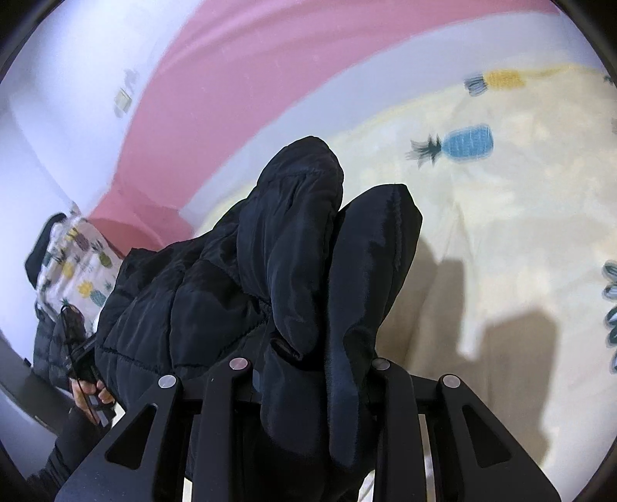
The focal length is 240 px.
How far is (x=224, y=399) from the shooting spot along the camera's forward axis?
0.06m

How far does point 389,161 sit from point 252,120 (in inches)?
17.72

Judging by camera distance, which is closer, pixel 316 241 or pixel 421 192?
pixel 316 241

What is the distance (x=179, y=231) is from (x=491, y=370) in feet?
4.37

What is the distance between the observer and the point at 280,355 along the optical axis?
77 millimetres

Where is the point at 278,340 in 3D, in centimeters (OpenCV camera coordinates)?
(-1.0, 3.0, 8.2)

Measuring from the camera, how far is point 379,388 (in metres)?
0.07

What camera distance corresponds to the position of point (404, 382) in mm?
65

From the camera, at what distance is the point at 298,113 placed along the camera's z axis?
0.58 m

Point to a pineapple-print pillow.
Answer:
(77, 267)

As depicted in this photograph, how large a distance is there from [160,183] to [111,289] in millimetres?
520

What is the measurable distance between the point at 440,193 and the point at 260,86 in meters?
0.56

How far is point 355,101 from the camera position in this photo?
0.52 m

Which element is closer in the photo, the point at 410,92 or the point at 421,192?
the point at 421,192

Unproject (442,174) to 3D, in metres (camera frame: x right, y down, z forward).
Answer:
(0.203, -0.126, 0.301)

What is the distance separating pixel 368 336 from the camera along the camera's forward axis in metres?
0.08

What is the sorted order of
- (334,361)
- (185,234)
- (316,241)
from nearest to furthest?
(334,361), (316,241), (185,234)

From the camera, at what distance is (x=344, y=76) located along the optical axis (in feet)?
1.53
